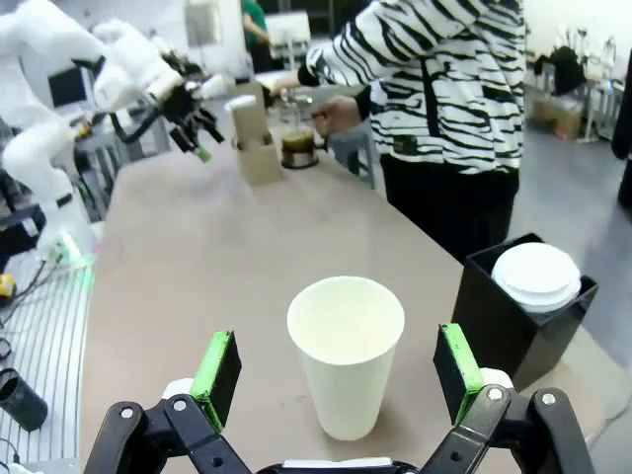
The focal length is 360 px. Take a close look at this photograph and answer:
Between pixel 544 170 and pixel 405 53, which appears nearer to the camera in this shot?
pixel 405 53

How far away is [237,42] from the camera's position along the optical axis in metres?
5.749

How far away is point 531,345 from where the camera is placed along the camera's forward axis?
27.2 centimetres

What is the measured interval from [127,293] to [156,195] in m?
0.372

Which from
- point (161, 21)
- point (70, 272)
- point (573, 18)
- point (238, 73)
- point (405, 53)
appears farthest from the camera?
point (238, 73)

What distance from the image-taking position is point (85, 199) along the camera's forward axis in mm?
2244

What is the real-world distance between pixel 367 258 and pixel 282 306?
0.536ft

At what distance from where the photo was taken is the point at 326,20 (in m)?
6.019

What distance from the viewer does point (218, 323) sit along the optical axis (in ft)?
1.594

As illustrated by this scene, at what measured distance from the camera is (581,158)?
316.8cm

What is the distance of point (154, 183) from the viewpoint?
35.93 inches

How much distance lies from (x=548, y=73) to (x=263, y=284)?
4.683 m

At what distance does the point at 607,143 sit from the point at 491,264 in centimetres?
518.0

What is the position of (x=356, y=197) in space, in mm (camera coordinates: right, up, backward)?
(86, 96, -742)

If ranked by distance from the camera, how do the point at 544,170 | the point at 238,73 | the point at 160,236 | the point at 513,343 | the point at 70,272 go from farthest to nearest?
1. the point at 238,73
2. the point at 544,170
3. the point at 70,272
4. the point at 160,236
5. the point at 513,343

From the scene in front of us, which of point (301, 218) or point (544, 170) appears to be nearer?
point (301, 218)

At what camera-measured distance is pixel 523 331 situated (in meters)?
0.278

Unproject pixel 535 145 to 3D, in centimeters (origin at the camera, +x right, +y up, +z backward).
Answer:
(249.6, 111.9, -345.2)

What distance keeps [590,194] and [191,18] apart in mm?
6386

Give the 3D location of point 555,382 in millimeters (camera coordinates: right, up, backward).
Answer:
(291, -168, -346)

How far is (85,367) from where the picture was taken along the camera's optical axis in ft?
1.383

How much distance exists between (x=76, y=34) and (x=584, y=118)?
5334 millimetres

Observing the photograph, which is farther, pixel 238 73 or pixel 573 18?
pixel 238 73
